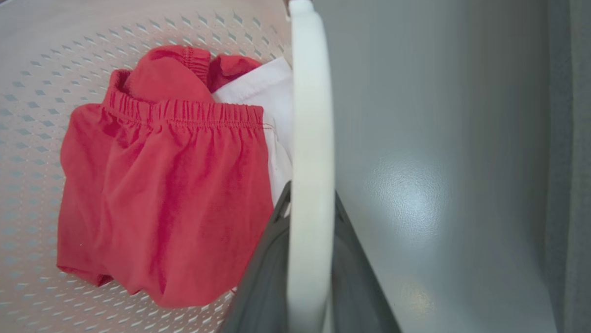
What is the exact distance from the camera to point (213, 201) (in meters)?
0.145

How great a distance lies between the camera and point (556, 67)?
0.144m

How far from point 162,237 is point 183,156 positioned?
0.050m

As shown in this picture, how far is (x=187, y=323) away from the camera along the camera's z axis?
0.172m

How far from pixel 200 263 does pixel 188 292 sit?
1.9cm

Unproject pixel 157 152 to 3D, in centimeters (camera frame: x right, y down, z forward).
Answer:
(-8.2, -0.8, 14.4)

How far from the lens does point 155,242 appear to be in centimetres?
14.2

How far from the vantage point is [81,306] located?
17.3cm

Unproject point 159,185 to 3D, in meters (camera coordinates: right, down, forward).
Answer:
(-0.080, 0.011, 0.142)

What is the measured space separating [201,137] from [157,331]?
0.468 ft

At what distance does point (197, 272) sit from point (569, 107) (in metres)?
0.244

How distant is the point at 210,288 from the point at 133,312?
0.084 meters

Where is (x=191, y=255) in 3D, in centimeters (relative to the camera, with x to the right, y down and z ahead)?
(-6.0, 5.2, 14.0)

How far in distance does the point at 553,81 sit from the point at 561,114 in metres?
0.023

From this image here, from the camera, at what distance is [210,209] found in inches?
5.69

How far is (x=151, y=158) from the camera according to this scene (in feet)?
0.474

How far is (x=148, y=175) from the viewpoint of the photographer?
14.6 centimetres

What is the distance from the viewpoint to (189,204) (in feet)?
0.481
